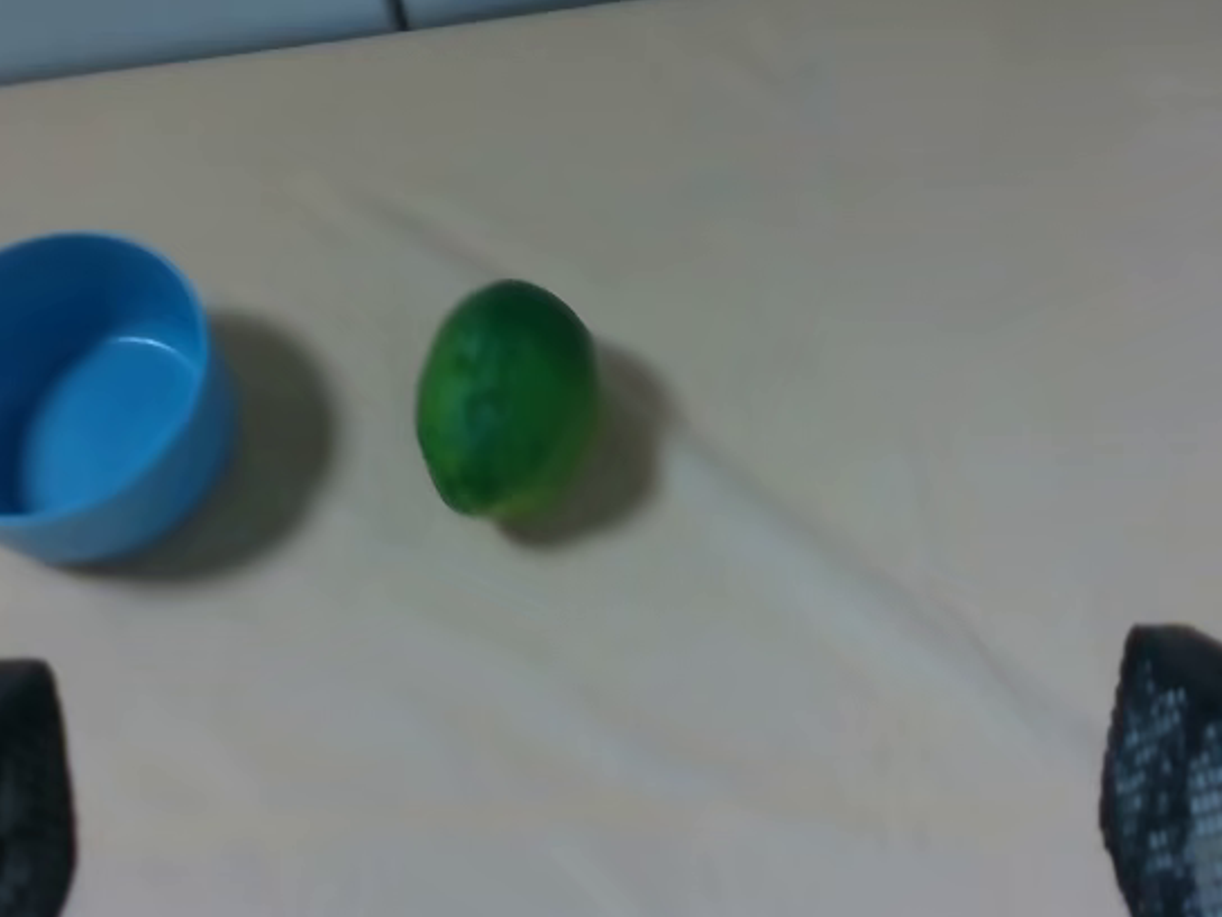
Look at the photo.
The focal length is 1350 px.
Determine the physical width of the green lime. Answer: 0.061 meters
